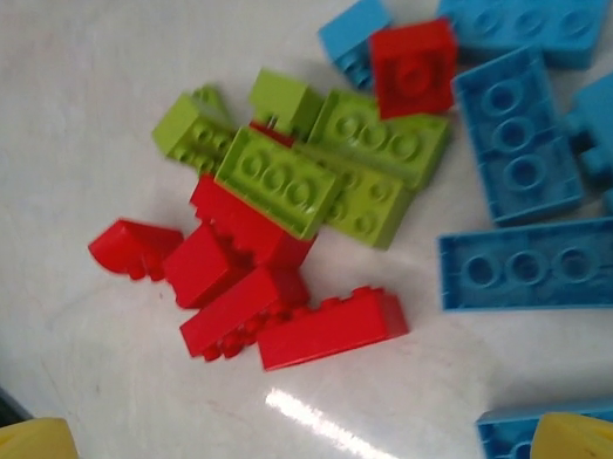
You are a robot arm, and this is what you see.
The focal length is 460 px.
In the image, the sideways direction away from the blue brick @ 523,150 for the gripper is left.
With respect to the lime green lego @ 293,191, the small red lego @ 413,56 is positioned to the right in the frame.
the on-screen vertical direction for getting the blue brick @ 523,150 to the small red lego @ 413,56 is up
